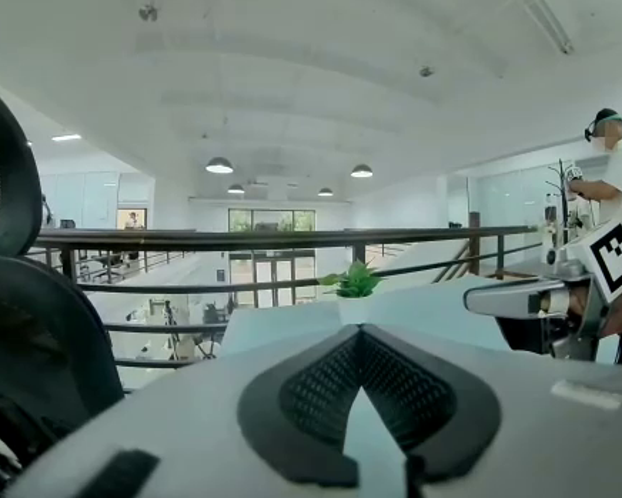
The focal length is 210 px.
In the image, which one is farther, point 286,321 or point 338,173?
point 338,173

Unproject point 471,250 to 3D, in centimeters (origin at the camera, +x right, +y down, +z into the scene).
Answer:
(280.9, 9.0, 316.1)

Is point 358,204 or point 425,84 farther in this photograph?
point 358,204

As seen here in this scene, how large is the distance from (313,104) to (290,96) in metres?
0.53

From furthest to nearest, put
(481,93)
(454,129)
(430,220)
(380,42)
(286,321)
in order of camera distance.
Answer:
(430,220) > (454,129) > (481,93) > (380,42) > (286,321)

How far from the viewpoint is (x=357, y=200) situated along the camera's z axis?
673.4cm

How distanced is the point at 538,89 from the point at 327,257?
721.0 centimetres

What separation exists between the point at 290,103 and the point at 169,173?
354.4 cm

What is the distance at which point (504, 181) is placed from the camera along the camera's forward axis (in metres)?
3.68

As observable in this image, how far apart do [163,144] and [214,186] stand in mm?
2306

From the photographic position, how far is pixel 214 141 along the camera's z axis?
510.8 cm

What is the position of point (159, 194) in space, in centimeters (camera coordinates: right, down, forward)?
(-385.9, -124.4, 493.8)

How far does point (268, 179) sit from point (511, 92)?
6.20 m

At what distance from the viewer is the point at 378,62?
2.58 meters

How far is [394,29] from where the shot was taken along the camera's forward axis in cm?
188.3

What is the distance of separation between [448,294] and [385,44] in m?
3.50

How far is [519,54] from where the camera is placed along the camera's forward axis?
58.22 inches

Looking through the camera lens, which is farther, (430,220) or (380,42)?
(430,220)

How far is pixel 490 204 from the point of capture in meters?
4.15

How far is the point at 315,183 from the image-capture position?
6448mm

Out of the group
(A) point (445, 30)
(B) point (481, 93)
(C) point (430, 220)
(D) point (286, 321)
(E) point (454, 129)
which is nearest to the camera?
(D) point (286, 321)

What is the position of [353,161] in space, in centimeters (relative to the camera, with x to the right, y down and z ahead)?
(121.1, -261.5, 602.6)

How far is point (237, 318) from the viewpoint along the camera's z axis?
705 millimetres
